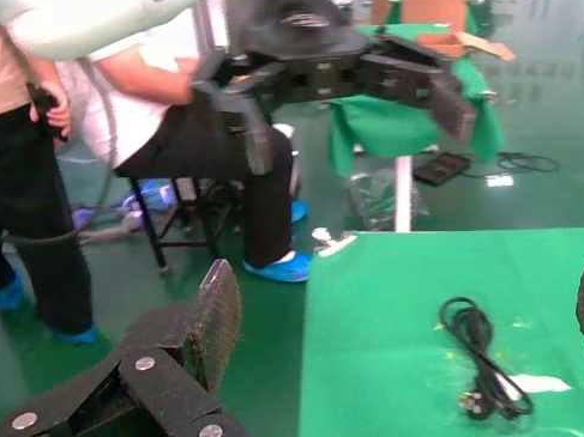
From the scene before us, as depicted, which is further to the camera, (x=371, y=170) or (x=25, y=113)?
(x=371, y=170)

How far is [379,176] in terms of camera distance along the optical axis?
2.611m

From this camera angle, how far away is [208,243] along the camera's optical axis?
6.607ft

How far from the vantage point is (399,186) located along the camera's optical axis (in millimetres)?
2046

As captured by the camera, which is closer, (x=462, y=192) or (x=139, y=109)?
(x=139, y=109)

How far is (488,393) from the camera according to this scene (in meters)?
0.570

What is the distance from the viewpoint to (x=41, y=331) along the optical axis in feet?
6.298

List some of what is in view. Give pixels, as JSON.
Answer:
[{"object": "power cord", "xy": [483, 357]}]

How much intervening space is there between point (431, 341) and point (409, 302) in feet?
0.279

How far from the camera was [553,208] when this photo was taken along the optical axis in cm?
225.6

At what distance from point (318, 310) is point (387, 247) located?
0.616ft

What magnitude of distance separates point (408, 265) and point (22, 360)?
148.4cm

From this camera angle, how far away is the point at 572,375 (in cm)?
59.3

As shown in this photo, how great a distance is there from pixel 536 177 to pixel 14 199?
7.247ft

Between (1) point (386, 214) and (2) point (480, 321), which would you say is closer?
(2) point (480, 321)

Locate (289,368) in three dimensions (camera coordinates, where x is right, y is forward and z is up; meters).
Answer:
(-0.003, 1.629, -0.467)

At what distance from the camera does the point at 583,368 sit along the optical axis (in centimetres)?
59.7

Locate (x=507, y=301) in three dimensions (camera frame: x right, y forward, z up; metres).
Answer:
(0.313, 0.718, -0.120)
